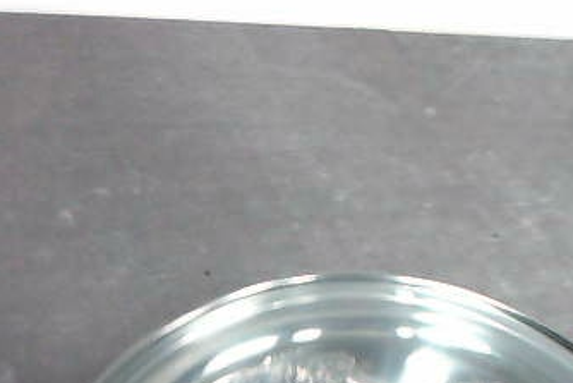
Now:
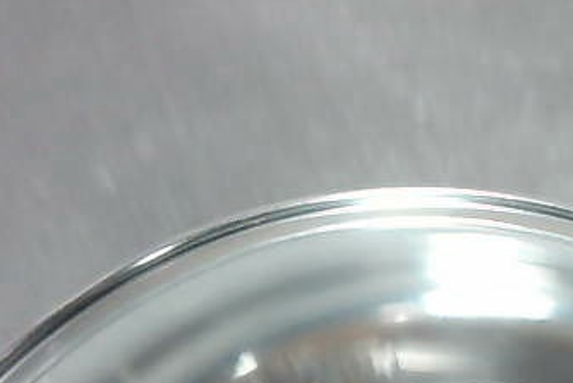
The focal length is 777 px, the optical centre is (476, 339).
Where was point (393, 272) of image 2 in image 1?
[369, 303]
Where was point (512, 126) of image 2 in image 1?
[413, 221]
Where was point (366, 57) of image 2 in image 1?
[296, 148]
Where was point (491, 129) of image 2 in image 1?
[397, 221]
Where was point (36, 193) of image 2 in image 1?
[1, 218]
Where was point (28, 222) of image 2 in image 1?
out of view
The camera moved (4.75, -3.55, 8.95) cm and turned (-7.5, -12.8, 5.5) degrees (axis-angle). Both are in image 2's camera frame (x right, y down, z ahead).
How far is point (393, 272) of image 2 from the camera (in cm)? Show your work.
In image 1: (369, 303)
Lens distortion: small
Without the rotation = (369, 303) rotated by (7.5, 12.8, -5.5) degrees = (535, 202)
Disparity in x = 535 - 393 = 142 px
Pixels from centre = 535 - 476 = 59 px
Depth = (focal length * move right - pixels from centre * move ahead) / disparity = (777 * 4.75 - 59 * 8.95) / 142 = (3690.75 - 528.05) / 142 = 3162.7 / 142 = 22.3 cm
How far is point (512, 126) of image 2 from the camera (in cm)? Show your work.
In image 1: (413, 221)
Lens distortion: small
Without the rotation = (413, 221) rotated by (7.5, 12.8, -5.5) degrees = (572, 111)
Disparity in x = 572 - 512 = 60 px
Pixels from centre = 572 - 476 = 96 px
Depth = (focal length * move right - pixels from centre * move ahead) / disparity = (777 * 4.75 - 96 * 8.95) / 60 = (3690.75 - 859.2) / 60 = 2831.55 / 60 = 47.2 cm
